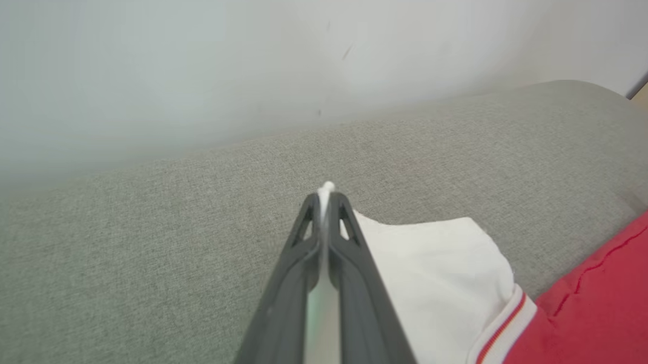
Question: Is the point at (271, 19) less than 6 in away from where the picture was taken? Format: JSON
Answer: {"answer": false}

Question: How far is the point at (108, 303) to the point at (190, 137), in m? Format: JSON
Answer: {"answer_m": 0.243}

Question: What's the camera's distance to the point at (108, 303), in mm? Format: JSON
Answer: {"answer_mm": 137}

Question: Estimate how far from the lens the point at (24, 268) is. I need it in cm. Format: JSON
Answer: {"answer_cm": 14.3}

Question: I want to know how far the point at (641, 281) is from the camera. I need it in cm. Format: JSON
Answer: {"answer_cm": 19.1}

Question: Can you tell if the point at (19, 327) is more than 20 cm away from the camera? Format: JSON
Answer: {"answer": false}

